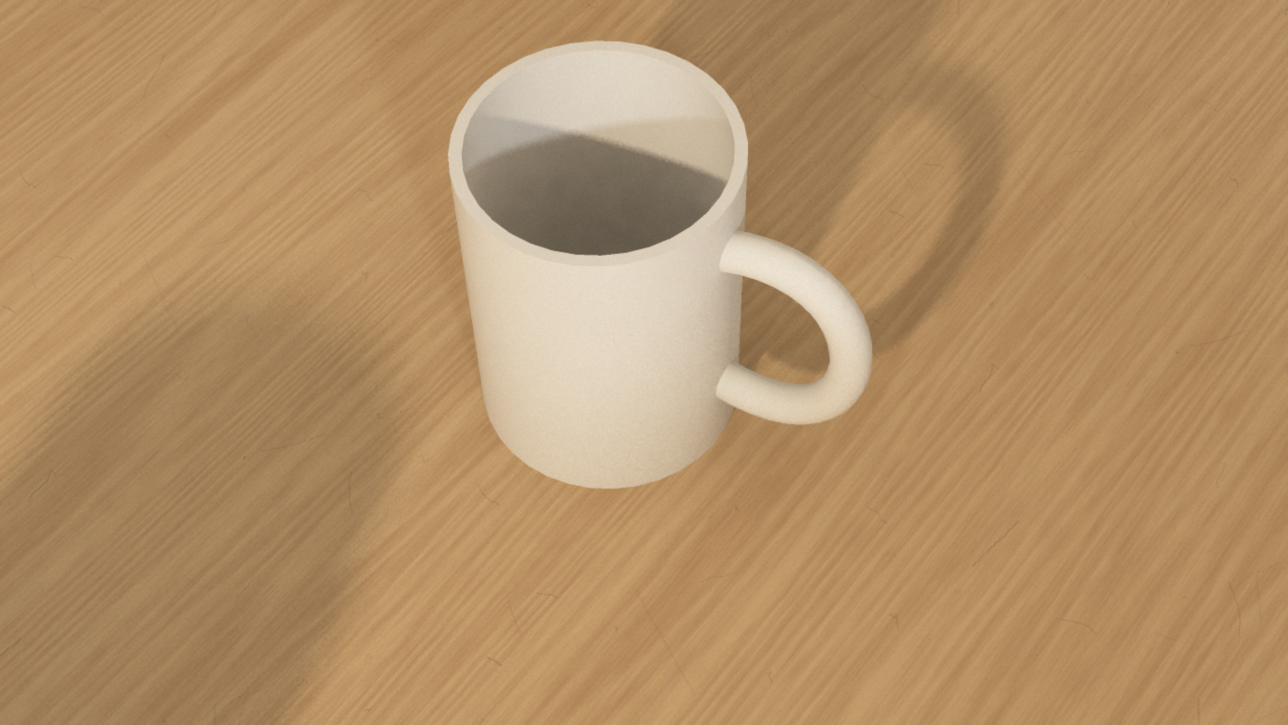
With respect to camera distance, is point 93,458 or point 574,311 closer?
point 574,311

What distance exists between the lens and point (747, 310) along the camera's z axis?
508 millimetres

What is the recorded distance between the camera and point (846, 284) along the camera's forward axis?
51.3cm

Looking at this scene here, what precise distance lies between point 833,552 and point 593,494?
0.204ft

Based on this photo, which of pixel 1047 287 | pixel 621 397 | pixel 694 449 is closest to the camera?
pixel 621 397

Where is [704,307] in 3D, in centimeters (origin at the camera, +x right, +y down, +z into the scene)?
(1.4, -1.3, 43.0)

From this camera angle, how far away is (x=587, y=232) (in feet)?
1.617

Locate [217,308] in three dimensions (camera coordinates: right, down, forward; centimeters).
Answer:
(-11.6, -1.5, 51.1)

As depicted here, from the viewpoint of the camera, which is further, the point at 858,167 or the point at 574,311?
the point at 858,167

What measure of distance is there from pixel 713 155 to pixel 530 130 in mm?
45

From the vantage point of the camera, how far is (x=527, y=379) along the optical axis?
44.6cm

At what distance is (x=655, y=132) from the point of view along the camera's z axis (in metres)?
0.458

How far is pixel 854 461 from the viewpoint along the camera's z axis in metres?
0.480

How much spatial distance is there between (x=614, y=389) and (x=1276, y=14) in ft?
0.861

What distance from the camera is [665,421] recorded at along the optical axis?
1.500ft

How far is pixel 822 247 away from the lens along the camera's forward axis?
0.520m

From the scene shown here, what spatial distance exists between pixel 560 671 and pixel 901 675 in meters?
0.081

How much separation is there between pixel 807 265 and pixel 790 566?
0.280 ft

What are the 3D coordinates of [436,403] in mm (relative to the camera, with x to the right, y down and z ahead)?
(-54, 11, 492)

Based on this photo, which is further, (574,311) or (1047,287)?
(1047,287)

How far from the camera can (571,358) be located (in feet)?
1.413

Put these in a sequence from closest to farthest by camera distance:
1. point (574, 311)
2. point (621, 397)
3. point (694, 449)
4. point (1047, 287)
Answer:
point (574, 311)
point (621, 397)
point (694, 449)
point (1047, 287)

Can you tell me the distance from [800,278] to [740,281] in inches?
1.38
